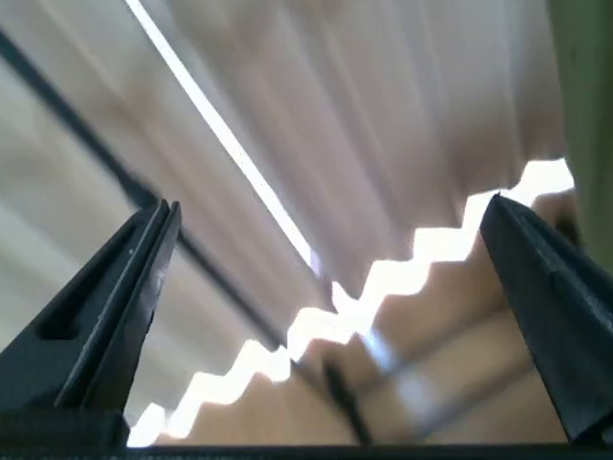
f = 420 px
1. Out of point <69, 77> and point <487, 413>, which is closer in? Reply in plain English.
Point <69, 77> is in front.
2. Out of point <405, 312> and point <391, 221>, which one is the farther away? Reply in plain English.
That's point <405, 312>.
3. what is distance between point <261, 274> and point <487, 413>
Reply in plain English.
Approximately 0.586 meters.
